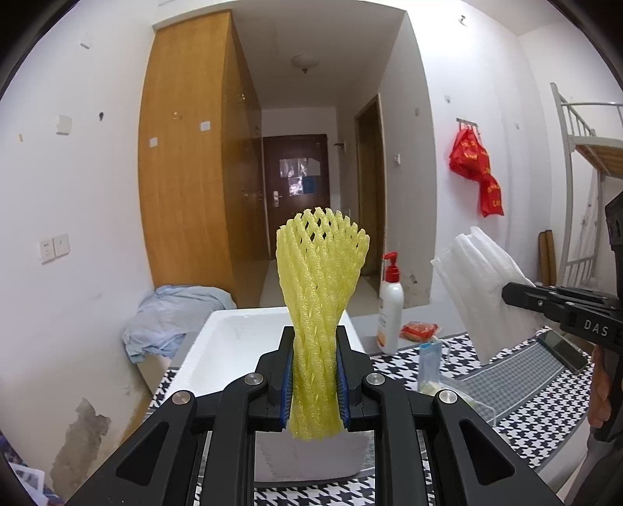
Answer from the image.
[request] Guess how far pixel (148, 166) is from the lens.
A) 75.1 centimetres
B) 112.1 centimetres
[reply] B
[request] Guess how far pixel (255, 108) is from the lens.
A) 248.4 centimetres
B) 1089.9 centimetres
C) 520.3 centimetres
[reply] A
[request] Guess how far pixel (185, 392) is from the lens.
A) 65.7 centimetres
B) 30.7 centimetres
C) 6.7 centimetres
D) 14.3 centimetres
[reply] C
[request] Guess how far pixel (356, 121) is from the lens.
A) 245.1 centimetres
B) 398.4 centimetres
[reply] A
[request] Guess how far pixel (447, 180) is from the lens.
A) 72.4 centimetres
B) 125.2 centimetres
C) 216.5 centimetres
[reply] B
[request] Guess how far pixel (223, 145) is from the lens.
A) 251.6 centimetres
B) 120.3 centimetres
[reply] B
